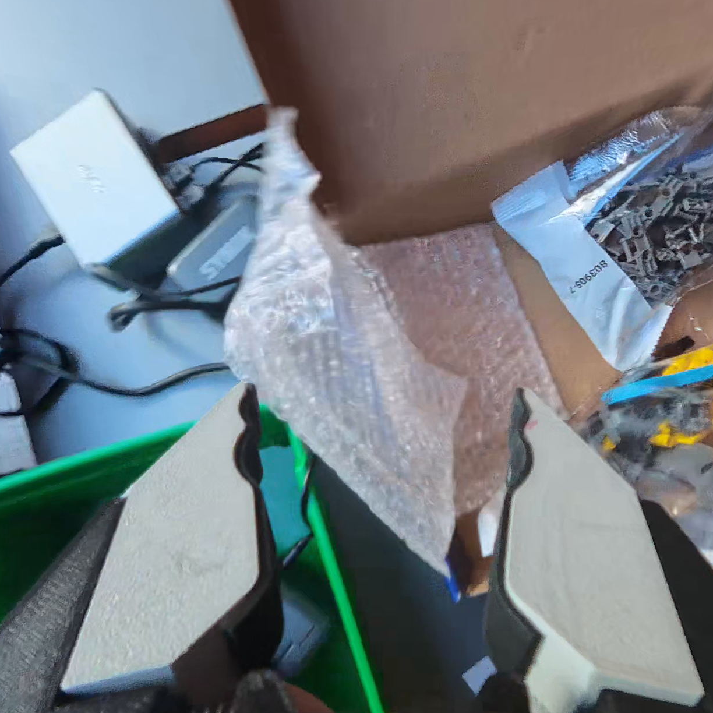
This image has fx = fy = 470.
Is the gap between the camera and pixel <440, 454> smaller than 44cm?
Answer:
yes
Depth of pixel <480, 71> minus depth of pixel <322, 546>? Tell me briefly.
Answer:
Pixel <480, 71> is farther by 7.0cm.
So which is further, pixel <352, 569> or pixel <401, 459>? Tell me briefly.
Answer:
I'd go with pixel <352, 569>.
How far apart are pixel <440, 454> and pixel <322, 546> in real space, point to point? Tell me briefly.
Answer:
It comes to 7.5cm.
